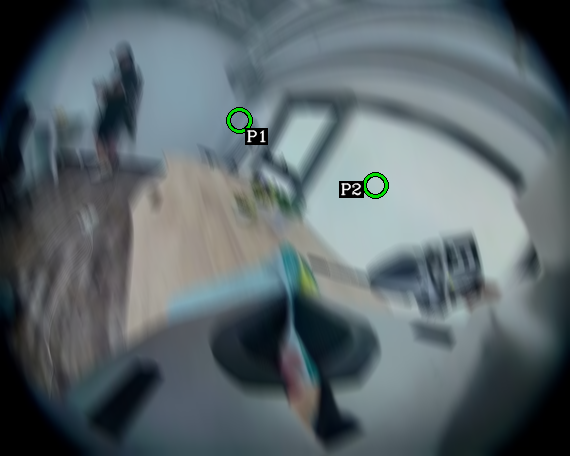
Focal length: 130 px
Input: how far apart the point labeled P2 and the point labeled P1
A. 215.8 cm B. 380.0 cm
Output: A
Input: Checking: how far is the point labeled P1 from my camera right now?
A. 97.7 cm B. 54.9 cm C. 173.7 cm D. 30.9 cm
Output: C
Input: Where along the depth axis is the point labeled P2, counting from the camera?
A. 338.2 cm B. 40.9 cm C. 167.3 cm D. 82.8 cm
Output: D
